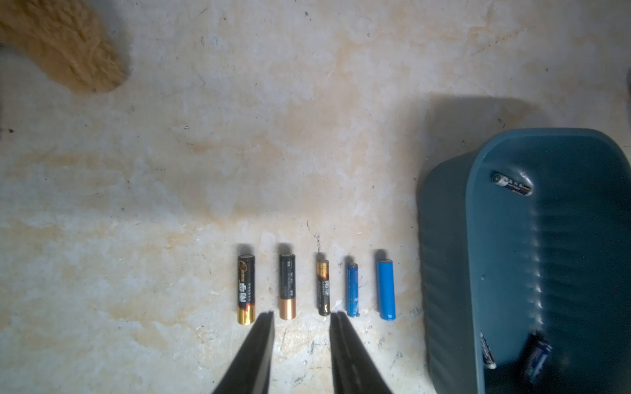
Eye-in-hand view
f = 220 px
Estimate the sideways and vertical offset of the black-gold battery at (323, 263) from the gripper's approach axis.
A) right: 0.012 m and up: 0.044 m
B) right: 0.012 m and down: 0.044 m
B
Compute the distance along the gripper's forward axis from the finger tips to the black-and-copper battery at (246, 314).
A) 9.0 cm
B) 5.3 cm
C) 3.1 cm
B
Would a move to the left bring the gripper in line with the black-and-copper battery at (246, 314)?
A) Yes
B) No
A
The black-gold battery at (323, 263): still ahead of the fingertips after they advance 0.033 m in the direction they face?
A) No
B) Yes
B
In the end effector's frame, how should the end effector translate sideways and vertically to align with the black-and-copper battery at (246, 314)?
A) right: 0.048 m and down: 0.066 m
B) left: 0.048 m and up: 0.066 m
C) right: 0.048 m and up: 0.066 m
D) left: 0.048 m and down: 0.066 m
D
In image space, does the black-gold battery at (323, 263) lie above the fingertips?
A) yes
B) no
A
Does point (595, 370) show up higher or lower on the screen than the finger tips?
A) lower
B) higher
A
